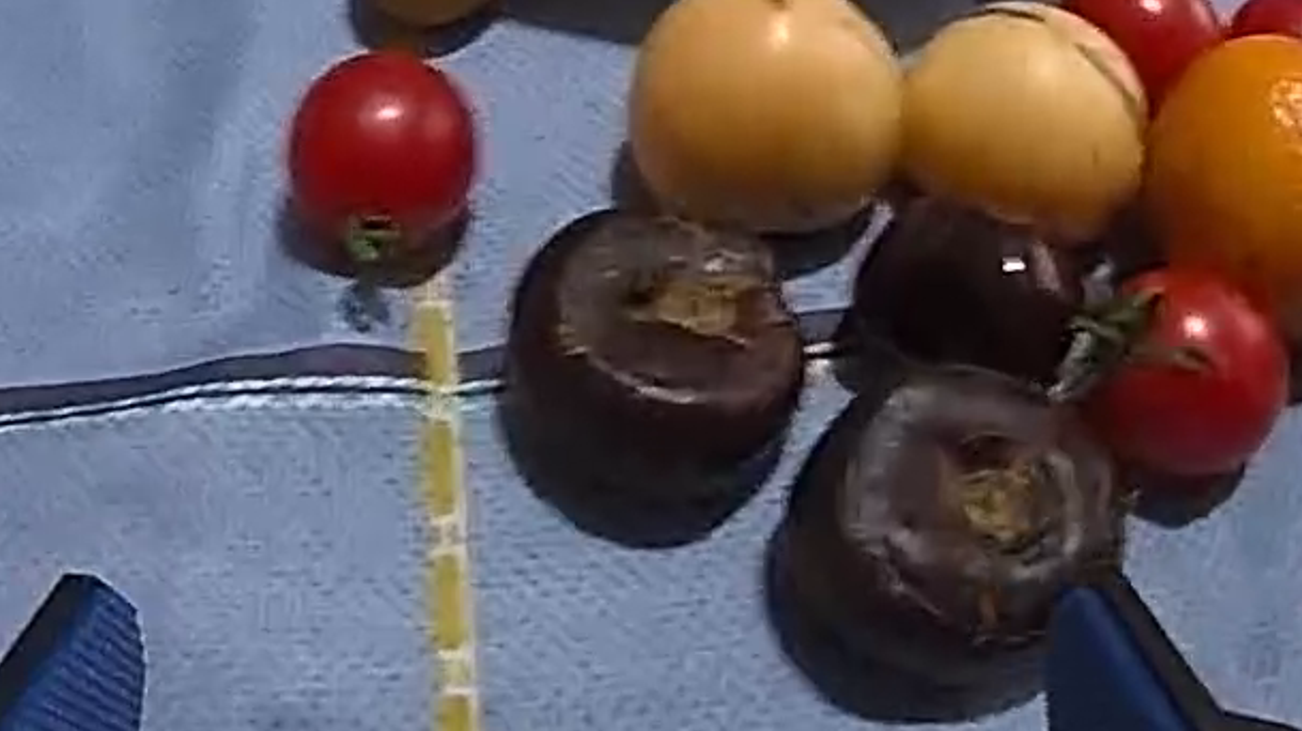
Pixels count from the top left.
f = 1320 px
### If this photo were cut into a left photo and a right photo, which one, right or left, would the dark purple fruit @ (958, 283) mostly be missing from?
left

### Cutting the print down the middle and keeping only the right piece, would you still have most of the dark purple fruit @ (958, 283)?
yes

